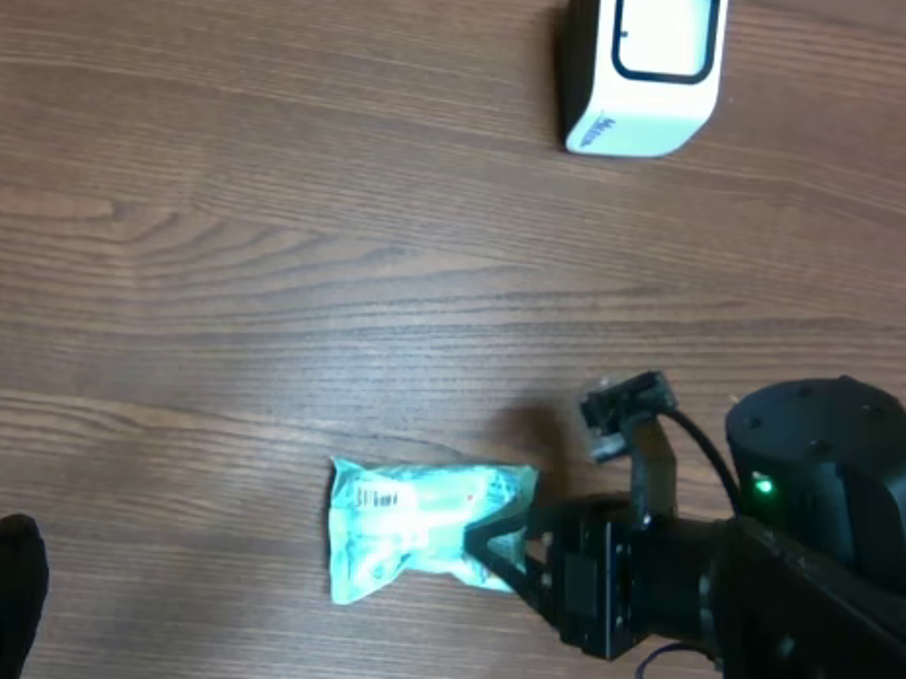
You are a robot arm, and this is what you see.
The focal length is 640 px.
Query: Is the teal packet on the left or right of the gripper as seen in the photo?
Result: Right.
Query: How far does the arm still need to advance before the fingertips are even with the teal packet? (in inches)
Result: About 9.0 inches.
